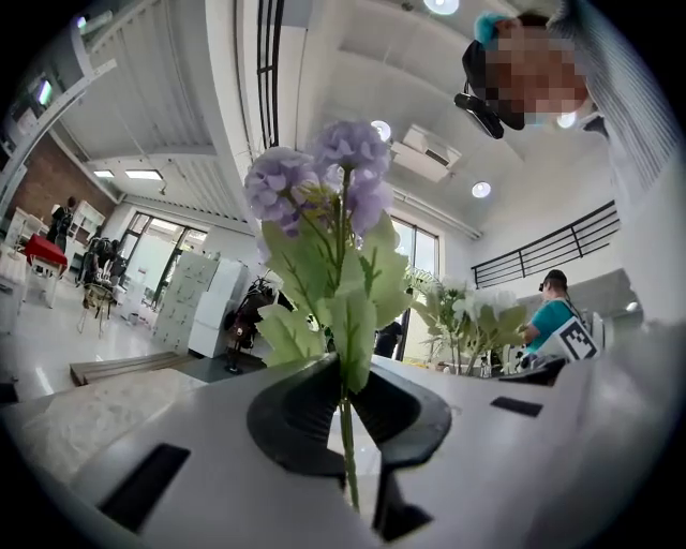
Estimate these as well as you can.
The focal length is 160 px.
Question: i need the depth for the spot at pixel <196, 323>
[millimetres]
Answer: 2043 millimetres

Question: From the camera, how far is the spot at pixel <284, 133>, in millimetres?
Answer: 2649 millimetres

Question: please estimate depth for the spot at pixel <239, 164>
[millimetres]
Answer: 1490 millimetres

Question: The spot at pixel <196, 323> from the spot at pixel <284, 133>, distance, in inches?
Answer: 156.6 inches

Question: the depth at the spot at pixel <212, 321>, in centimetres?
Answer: 212.2 centimetres

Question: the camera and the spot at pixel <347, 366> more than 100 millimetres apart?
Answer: no

